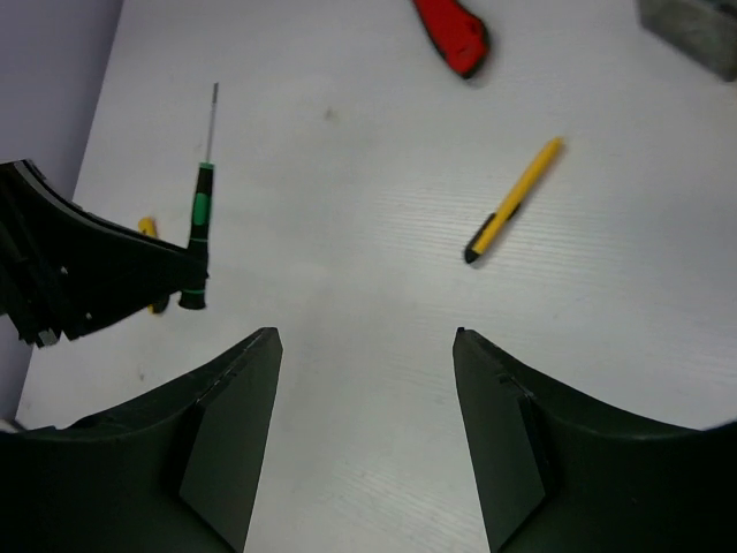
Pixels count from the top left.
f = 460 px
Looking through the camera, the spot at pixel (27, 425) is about 63.4 cm away.
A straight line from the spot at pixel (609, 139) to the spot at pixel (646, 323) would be 11.8 cm long.
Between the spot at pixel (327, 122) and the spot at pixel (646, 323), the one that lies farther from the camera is the spot at pixel (327, 122).
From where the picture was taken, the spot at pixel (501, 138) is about 32.9 cm away.
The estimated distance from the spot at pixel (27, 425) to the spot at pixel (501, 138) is 72.3 cm.
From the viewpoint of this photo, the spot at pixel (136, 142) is 60.8 cm away.
